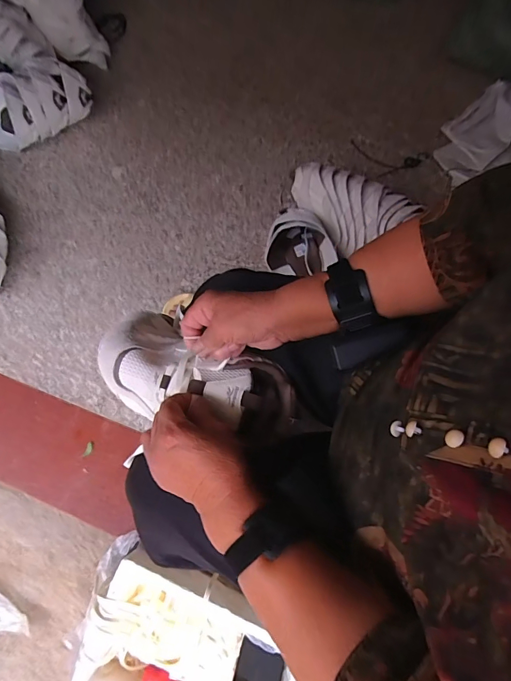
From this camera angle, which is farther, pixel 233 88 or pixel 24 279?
pixel 233 88

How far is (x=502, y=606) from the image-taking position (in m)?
0.171

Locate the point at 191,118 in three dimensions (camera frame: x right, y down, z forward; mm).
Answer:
(-179, -623, 1166)

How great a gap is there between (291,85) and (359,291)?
41.32 inches

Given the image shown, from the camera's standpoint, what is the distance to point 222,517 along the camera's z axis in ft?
1.015

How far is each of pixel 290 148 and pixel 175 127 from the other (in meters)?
0.338

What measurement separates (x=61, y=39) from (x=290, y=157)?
815 millimetres

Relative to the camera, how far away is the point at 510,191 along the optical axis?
0.926 feet

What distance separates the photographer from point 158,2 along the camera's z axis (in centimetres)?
135.2

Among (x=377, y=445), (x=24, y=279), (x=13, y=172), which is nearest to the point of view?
(x=377, y=445)

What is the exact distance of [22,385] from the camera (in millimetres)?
920

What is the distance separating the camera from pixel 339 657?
0.798 feet

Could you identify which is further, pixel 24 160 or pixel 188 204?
pixel 24 160

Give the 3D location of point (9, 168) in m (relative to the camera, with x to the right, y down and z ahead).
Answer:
(-0.704, -0.485, 1.166)

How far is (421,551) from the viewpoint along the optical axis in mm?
217

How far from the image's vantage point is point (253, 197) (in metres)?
1.052

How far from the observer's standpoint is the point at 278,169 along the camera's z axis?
1106mm

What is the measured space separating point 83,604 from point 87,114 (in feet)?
4.167

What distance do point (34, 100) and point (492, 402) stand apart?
4.315 ft

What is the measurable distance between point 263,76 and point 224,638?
141.1cm

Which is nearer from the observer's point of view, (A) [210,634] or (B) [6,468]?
(A) [210,634]

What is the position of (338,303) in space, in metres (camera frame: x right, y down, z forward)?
(0.074, -0.031, 0.348)

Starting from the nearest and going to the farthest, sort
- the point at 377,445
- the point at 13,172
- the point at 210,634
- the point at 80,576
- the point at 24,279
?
the point at 377,445
the point at 210,634
the point at 80,576
the point at 24,279
the point at 13,172
